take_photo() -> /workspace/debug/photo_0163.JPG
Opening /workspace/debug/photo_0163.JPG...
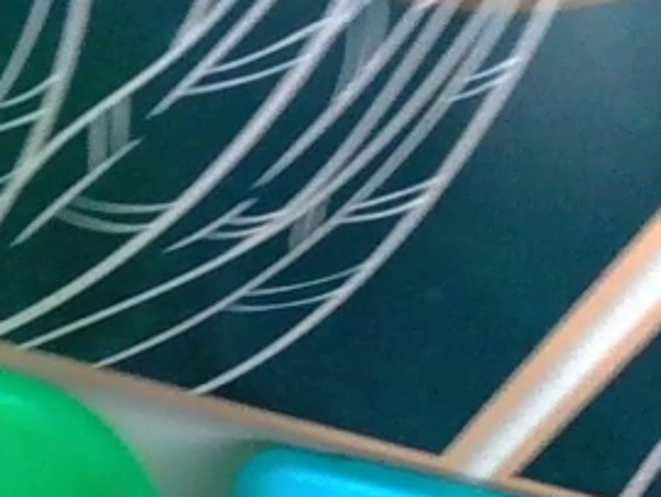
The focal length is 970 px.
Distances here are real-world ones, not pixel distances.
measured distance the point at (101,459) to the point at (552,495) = 0.25 m
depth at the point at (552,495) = 0.52 m
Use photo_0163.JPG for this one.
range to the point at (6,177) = 0.34 m
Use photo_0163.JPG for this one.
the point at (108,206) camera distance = 0.36 m
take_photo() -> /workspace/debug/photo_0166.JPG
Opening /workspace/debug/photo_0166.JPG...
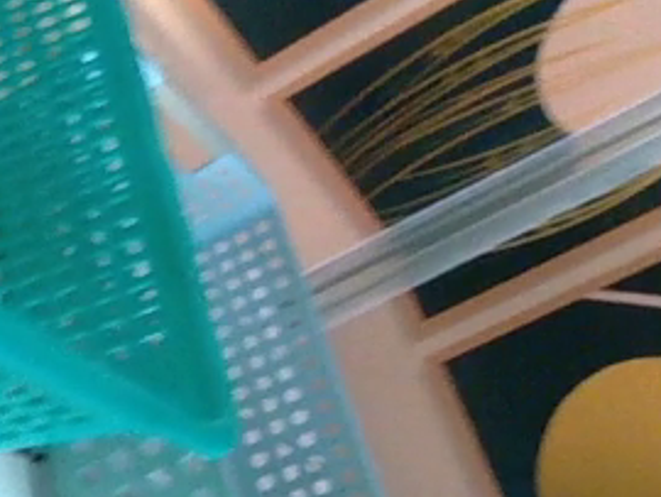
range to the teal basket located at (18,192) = 0.38 m
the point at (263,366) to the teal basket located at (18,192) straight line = 0.25 m
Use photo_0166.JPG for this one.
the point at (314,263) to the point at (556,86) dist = 0.25 m
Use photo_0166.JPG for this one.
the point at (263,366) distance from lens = 0.59 m
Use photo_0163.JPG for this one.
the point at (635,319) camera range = 0.44 m
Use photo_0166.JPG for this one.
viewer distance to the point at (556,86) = 0.79 m
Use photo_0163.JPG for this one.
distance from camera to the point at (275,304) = 0.40 m
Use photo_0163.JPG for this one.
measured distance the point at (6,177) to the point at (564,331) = 0.25 m
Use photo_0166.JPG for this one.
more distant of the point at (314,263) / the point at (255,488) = The point at (314,263)
